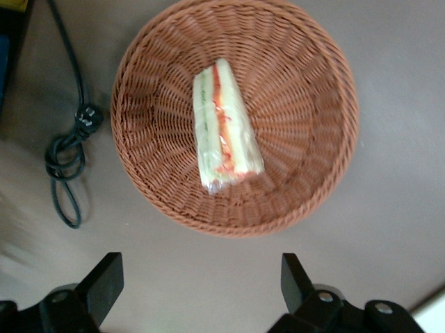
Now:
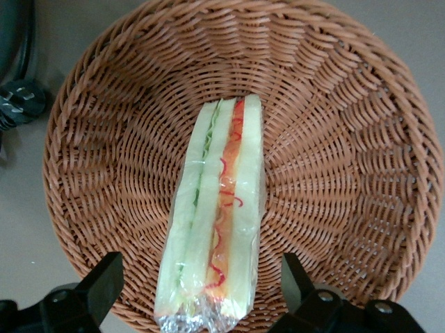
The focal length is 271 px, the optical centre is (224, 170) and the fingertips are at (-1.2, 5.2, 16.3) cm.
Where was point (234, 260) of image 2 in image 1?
[234, 145]
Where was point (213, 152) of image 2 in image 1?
[208, 99]
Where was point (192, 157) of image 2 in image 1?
[197, 106]
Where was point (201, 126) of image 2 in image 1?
[196, 89]
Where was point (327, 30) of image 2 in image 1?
[246, 4]
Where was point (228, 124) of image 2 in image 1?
[211, 81]
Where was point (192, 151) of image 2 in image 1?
[196, 104]
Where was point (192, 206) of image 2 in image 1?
[204, 130]
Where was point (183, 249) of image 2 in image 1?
[206, 150]
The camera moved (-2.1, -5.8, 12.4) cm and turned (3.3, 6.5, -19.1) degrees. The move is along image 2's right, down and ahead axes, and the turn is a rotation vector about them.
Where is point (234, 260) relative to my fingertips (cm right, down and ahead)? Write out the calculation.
Same point in image 1: (234, 145)
Lens distortion: small
Corrected for the turn = (234, 145) rotated by (-3.3, -6.5, 19.1) degrees = (209, 160)
Parallax in y = 160 - 260 = -100 px
Pixels from centre = 160 - 170 = -10 px
Depth = (focal length * move down - pixels from centre * move ahead) / parallax = (271 * (-5.8) - (-10) * 12.4) / (-100) = (-1571.8 - (-124)) / (-100) = -1447.8 / (-100) = 14.5 cm
Right of the camera = (x - centre x) * depth / focal length = (234 - 224) * 14.5 / 271 = 0.5 cm
Down from the camera = (y - centre y) * depth / focal length = (260 - 170) * 14.5 / 271 = 4.8 cm
Offset = (right, down, depth) - fingertips = (0.5, 4.8, 14.5) - (-1.2, 5.2, 16.3) = (1.7, -0.4, -1.8) cm
Between the fingers? yes
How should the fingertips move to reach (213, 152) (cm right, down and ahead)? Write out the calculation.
Same point in image 1: (208, 99)
Lens distortion: small
Corrected for the turn = (208, 99) rotated by (-3.3, -6.5, 19.1) degrees = (199, 108)
Parallax in y = 108 - 152 = -44 px
Pixels from centre = 108 - 170 = -62 px
Depth = (focal length * move down - pixels from centre * move ahead) / parallax = (271 * (-5.8) - (-62) * 12.4) / (-44) = (-1571.8 - (-768.8)) / (-44) = -803 / (-44) = 18.2 cm
Right of the camera = (x - centre x) * depth / focal length = (213 - 224) * 18.2 / 271 = -0.7 cm
Down from the camera = (y - centre y) * depth / focal length = (152 - 170) * 18.2 / 271 = -1.2 cm
Offset = (right, down, depth) - fingertips = (-0.7, -1.2, 18.2) - (-1.2, 5.2, 16.3) = (0.5, -6.4, 1.9) cm
Between the fingers? no
